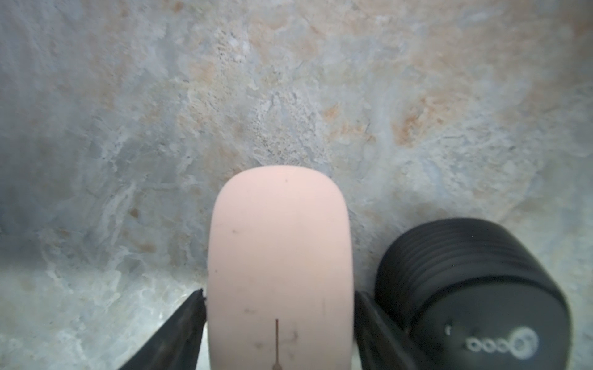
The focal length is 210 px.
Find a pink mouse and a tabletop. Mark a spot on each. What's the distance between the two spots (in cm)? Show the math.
Pink mouse: at (279, 256), depth ≈ 7.5 cm
Tabletop: at (289, 96), depth ≈ 9.6 cm
Gap in the image plane ≈ 6.3 cm
Depth gap = 9.6 − 7.5 = 2.1 cm
Straight-line distance = √(gap in the image plane² + depth gap²) = √(6.3² + 2.1²) = 6.6 cm
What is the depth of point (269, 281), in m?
0.07
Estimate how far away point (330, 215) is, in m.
0.08
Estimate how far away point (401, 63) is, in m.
0.09
